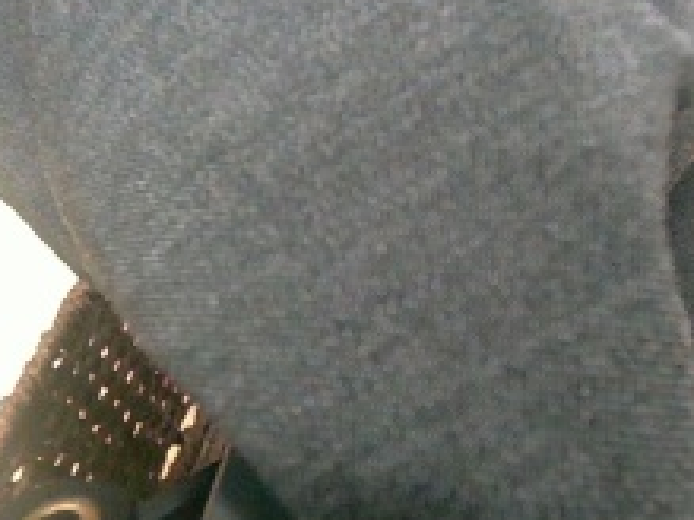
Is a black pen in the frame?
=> nope
